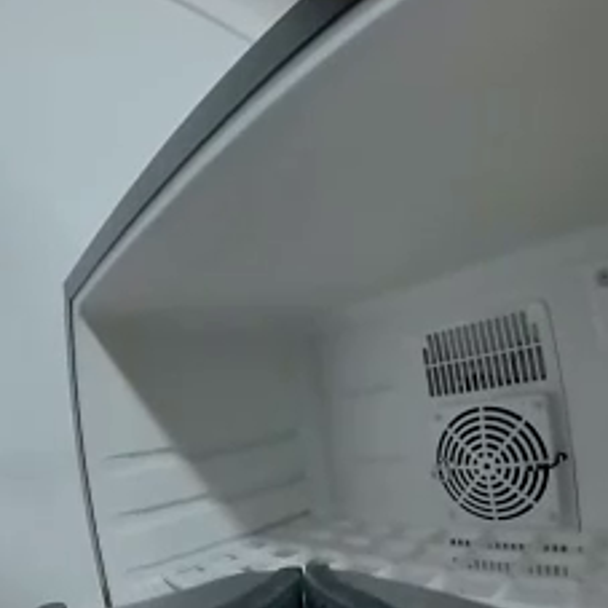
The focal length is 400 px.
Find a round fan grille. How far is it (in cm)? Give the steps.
Location: (491, 453)
Edges: (452, 420), (534, 501)
Span in pixels = sqrt((534 - 452)^2 + (501 - 420)^2) = 115 px
Real span ≈ 7.6 cm
Depth = focal length * real span / span in pixels = 400 * 7.6 / 115 = 26.4 cm
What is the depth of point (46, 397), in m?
0.47
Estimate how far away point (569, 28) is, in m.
0.07
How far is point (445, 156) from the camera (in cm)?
13.4
